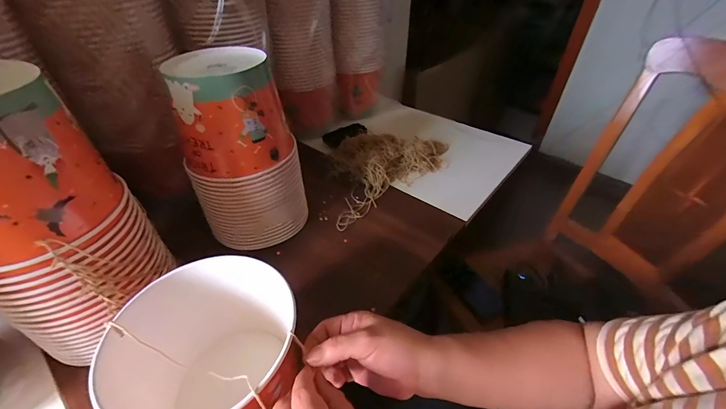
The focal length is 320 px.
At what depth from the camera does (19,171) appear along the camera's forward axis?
0.864ft

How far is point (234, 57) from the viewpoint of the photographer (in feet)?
1.438

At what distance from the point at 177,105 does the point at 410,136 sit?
2.270 feet

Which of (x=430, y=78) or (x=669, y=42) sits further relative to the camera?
(x=430, y=78)

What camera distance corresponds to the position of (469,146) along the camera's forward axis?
90.2 cm

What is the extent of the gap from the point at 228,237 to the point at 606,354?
50.9 cm

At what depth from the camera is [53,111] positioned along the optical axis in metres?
0.289

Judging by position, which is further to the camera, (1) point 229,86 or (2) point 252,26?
(2) point 252,26

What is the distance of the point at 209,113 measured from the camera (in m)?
0.391

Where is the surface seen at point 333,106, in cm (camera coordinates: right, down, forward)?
(-7.7, -25.1, 83.0)

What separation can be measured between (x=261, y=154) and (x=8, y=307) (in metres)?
0.296

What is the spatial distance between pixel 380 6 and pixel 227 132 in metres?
0.521

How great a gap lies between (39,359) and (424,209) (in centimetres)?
60.1

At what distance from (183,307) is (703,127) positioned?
1023mm

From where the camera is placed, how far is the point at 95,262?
32.6 cm

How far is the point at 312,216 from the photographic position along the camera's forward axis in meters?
0.596

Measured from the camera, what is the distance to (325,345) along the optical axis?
0.285 meters

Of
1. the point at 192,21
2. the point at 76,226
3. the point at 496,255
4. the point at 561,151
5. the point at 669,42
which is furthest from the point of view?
the point at 561,151

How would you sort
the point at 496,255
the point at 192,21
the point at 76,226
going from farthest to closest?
the point at 496,255 > the point at 192,21 > the point at 76,226

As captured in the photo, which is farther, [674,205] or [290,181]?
[674,205]

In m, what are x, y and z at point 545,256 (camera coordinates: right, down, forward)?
(0.544, 0.155, 0.962)

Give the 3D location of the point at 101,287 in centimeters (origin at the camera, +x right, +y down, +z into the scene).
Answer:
(-27.6, 8.8, 34.2)

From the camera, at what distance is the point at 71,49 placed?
422 millimetres
